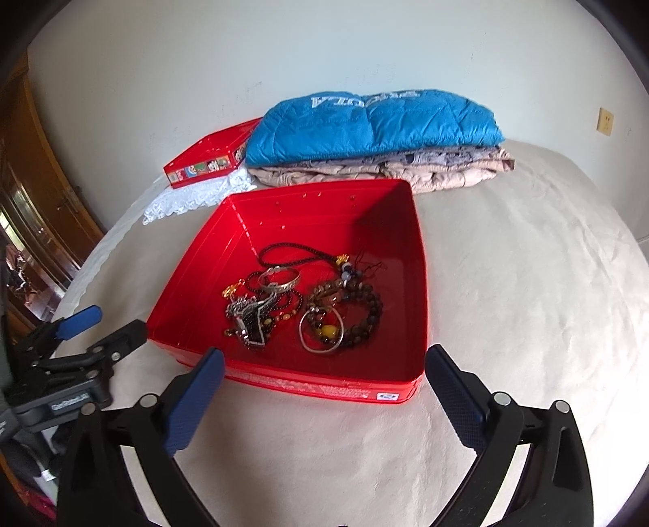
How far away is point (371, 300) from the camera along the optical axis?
23.7 centimetres

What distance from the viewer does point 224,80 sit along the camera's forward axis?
50.8cm

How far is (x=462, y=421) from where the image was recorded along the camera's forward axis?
0.068 meters

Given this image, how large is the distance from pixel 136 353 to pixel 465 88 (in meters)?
0.864

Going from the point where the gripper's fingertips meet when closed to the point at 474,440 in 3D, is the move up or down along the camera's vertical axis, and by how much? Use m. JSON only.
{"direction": "down", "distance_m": 0.017}

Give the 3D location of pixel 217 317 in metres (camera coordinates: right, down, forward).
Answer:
(-0.126, 0.048, 0.272)

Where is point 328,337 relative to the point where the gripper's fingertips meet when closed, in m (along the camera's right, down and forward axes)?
(0.002, 0.019, 0.095)

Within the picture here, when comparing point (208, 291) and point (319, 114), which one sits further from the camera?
point (319, 114)

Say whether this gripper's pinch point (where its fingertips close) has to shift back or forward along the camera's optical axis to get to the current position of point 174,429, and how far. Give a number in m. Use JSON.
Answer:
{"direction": "back", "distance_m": 0.072}

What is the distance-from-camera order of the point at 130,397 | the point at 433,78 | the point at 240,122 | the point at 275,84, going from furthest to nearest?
1. the point at 240,122
2. the point at 275,84
3. the point at 433,78
4. the point at 130,397

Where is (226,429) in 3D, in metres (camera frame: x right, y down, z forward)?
(-0.091, 0.142, 0.186)

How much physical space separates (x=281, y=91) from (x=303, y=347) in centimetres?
65.4

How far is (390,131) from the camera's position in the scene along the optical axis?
0.333 metres

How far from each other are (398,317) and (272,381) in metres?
0.130

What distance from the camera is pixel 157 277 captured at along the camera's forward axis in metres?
0.347

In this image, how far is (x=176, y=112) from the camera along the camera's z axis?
58.7 cm

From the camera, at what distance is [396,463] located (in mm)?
147

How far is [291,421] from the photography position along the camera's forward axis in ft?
0.609

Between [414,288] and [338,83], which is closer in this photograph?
[414,288]

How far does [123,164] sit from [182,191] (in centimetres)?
71.0

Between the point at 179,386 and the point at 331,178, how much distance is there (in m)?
0.386

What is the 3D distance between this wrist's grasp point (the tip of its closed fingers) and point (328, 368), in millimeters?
95

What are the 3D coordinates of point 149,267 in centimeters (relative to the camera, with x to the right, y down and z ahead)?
(-31.9, -1.6, 37.4)

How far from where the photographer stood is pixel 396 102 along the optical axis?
0.341 meters

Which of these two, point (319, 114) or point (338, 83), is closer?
point (319, 114)

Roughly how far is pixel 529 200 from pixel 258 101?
2.294ft

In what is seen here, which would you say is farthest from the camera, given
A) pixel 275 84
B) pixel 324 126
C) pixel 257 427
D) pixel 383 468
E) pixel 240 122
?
pixel 240 122
